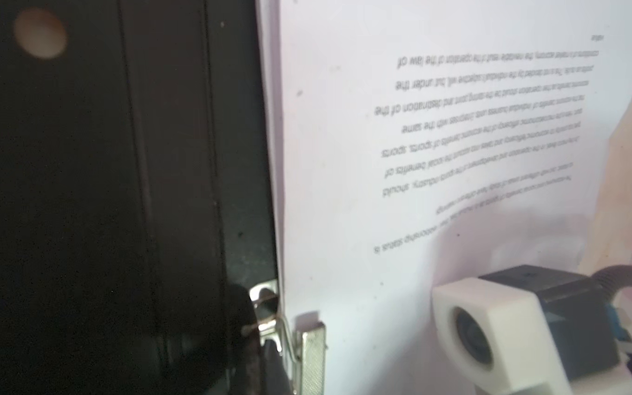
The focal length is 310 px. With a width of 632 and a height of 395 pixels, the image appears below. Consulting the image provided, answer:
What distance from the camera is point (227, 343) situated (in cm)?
9.5

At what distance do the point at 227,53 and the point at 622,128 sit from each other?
0.25m

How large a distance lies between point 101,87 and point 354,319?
110 mm

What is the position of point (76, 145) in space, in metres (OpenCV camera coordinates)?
(-0.051, -0.010, 0.058)

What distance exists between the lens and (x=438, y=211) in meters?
0.14

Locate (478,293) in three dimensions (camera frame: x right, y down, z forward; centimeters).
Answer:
(5.4, 3.0, 12.2)

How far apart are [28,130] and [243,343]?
7.4 centimetres

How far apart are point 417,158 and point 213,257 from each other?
0.08 meters

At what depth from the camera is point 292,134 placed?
3.46 inches

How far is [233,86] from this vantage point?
7.5 cm

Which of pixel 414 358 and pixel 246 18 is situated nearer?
pixel 246 18

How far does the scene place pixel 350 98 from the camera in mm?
94

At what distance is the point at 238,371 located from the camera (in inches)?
3.15

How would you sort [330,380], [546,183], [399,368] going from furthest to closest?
[546,183]
[399,368]
[330,380]

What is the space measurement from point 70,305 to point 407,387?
14.7 centimetres

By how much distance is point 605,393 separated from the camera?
0.12m

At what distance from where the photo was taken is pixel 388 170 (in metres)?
0.11

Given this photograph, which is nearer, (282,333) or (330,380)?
(282,333)

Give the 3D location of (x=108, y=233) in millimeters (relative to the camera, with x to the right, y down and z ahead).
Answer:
(-50, 8, 68)

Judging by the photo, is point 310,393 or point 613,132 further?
point 613,132

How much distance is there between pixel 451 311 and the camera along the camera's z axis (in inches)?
5.54

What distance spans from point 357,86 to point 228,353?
0.280 ft

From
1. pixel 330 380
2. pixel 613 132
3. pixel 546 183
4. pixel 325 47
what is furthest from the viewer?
pixel 613 132
